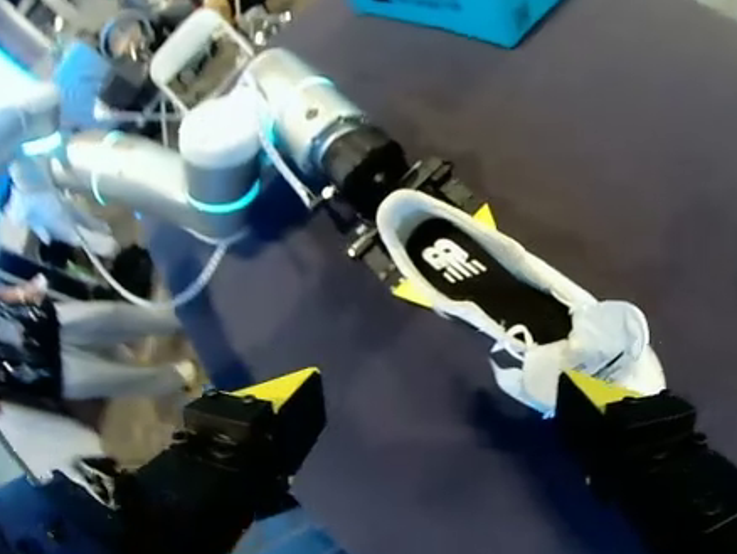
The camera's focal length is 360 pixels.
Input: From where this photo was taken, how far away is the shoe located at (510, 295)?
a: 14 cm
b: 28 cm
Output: b
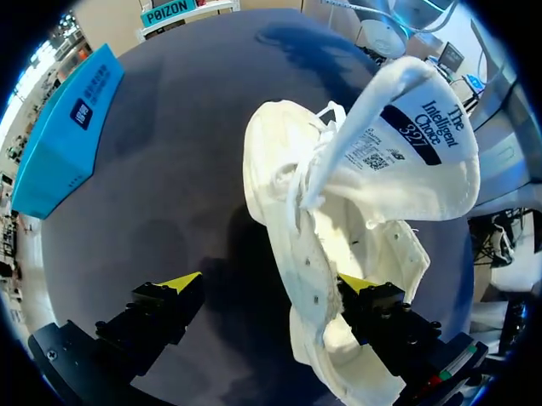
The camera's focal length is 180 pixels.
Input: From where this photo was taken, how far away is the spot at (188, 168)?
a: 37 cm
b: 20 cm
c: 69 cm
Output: b
